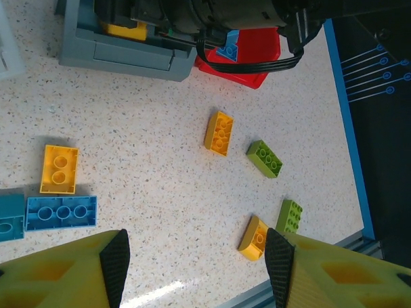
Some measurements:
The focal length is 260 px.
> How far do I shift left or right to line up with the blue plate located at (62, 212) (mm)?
Left: 136 mm
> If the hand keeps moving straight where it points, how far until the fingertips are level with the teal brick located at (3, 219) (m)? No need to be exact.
0.11 m
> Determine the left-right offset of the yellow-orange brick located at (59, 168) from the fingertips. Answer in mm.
Left: 141 mm
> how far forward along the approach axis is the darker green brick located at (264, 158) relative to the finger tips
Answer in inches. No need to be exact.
13 in
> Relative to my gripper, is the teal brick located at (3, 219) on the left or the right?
Left
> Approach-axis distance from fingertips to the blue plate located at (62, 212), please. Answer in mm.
134 mm
